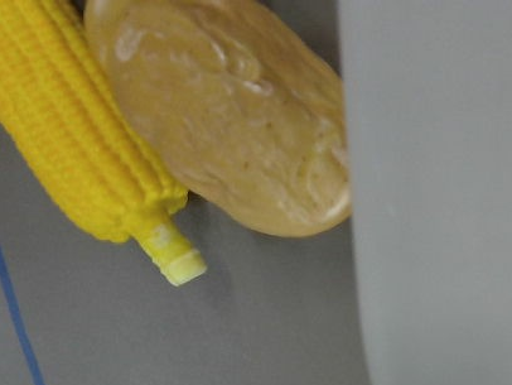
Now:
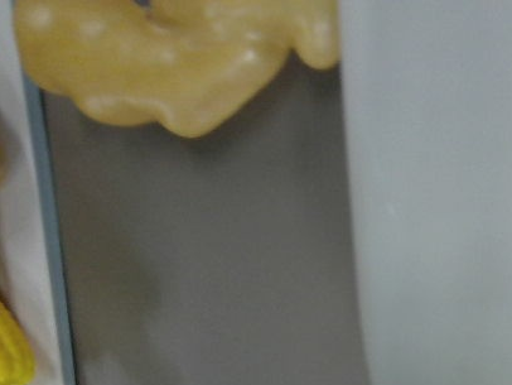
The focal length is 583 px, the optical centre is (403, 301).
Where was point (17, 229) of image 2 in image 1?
out of view
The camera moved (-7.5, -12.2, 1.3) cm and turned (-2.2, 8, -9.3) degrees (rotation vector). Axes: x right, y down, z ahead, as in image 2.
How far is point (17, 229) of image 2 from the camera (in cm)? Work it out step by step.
Match in image 1: out of view, so can't triangulate
Depth ≈ 24.0 cm
